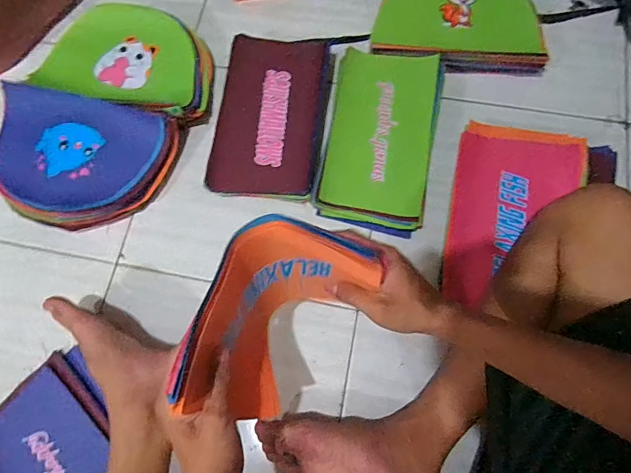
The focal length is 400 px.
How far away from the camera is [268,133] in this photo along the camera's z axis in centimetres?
68.0

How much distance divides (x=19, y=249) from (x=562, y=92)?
1.00 metres

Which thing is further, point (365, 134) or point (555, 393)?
point (365, 134)

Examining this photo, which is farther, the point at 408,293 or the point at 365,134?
the point at 365,134

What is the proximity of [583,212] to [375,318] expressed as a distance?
0.30 meters

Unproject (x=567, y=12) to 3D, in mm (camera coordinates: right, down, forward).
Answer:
(491, -434, 790)

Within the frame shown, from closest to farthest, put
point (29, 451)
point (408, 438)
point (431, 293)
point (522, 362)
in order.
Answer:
point (431, 293), point (522, 362), point (408, 438), point (29, 451)

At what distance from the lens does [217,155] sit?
2.181ft

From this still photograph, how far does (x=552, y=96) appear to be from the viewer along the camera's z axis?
0.77 metres

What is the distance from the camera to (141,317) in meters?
0.64

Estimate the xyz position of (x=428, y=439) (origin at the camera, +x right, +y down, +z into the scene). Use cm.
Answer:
(14.6, 26.0, 51.0)

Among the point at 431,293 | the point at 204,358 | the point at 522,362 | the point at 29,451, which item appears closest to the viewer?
the point at 204,358

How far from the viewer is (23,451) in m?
0.58

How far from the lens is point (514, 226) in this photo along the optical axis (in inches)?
24.48

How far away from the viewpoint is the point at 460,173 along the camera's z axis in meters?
0.65

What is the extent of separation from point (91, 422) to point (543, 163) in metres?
0.79

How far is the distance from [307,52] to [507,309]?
0.53 metres

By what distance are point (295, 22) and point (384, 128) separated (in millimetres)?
338

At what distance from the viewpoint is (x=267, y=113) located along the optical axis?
69.3cm

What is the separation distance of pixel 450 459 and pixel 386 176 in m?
0.42

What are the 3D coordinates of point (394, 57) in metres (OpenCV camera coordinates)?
(0.134, -0.303, 0.694)

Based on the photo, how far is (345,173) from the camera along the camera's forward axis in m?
0.65
